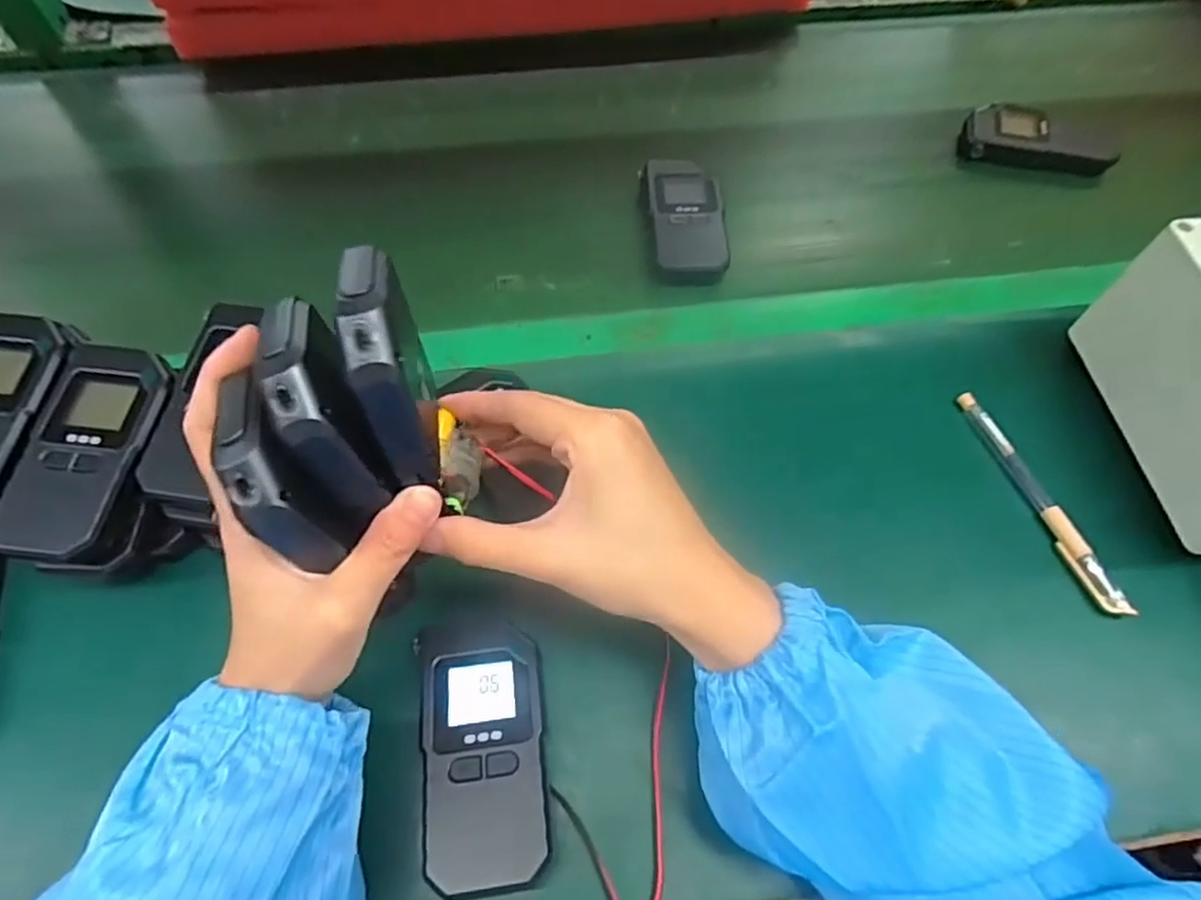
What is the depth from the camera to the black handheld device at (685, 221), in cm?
50.1
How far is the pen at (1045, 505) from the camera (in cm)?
38.6
